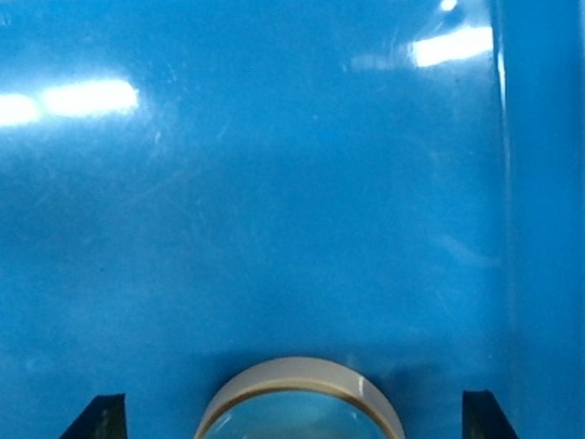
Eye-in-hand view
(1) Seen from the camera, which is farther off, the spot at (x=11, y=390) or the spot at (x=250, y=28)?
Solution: The spot at (x=11, y=390) is further away.
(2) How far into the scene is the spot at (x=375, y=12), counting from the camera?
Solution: Depth: 152 millimetres.
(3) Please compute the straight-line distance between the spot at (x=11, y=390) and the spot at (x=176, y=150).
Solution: Estimated: 93 millimetres.
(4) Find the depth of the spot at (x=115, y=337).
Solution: The spot at (x=115, y=337) sits about 178 millimetres away.
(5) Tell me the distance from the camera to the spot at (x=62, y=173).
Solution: Looks like 170 millimetres.
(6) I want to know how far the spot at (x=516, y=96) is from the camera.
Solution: Roughly 148 millimetres from the viewpoint.
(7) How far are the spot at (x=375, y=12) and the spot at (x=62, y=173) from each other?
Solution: My estimate is 101 millimetres.
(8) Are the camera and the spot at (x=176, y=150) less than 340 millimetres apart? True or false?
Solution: true
